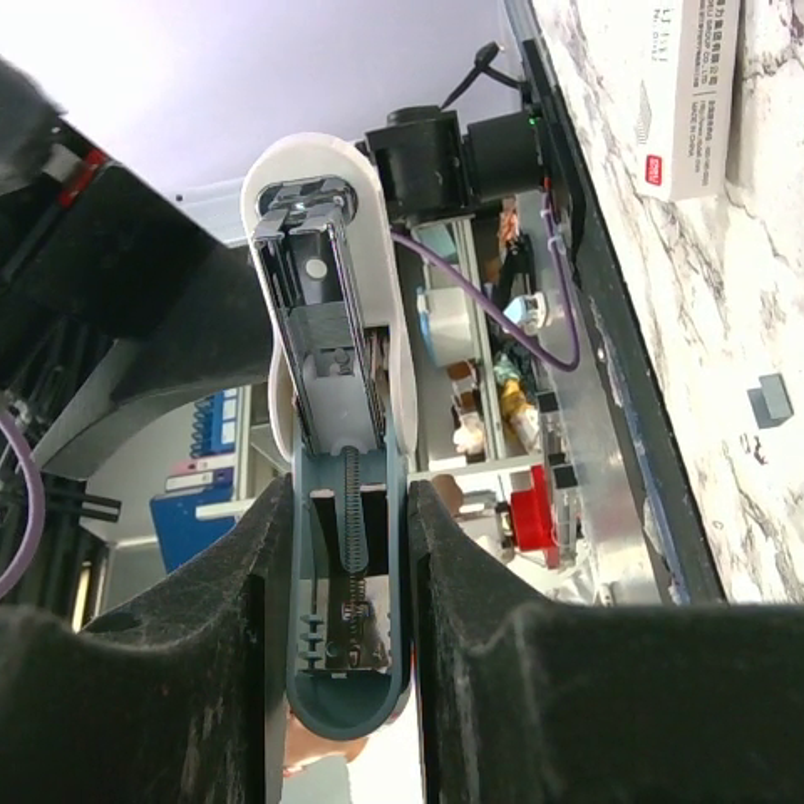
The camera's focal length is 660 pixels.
fingertip plane to the white oblong staple box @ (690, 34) ... 10 centimetres
the white oblong staple box left/right from fingers ... right: 9 centimetres
